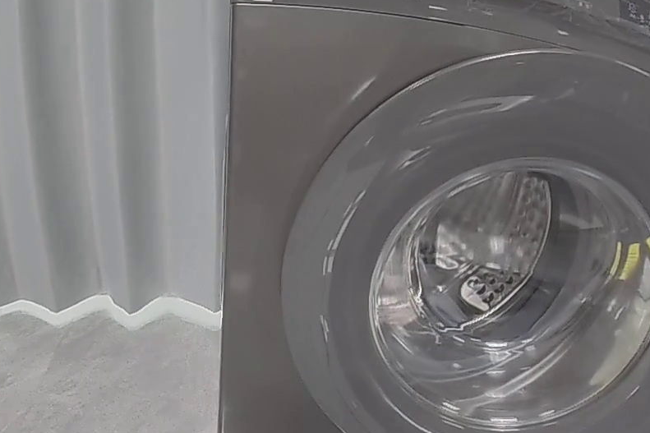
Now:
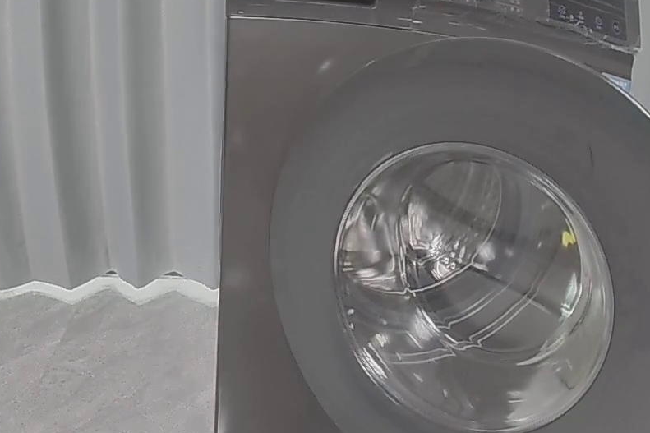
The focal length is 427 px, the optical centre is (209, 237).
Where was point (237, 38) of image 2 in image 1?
[244, 29]
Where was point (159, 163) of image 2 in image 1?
[154, 174]
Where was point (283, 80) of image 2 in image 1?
[303, 86]
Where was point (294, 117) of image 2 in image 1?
[317, 132]
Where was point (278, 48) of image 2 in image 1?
[298, 45]
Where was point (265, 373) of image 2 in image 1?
[274, 428]
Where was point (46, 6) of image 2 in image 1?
out of view
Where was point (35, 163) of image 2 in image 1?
[17, 173]
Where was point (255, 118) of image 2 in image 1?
[267, 134]
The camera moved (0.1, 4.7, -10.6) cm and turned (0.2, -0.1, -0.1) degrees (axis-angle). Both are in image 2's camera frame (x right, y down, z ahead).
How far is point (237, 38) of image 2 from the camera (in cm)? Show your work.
In image 1: (244, 29)
Lens distortion: too large to triangulate
Estimated depth ≈ 46.0 cm
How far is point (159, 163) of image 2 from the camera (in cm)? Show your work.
In image 1: (154, 174)
Lens distortion: small
Without the rotation = (154, 174) rotated by (-0.2, 0.1, 0.1) degrees = (155, 175)
Disparity in y = 175 - 163 = 12 px
Pixels from centre = 175 - 237 = -62 px
Depth = (focal length * move down - pixels from centre * move ahead) / disparity = (427 * 4.7 - (-62) * (-10.6)) / 12 = (2006.9 - 657.2) / 12 = 1349.7 / 12 = 112.5 cm
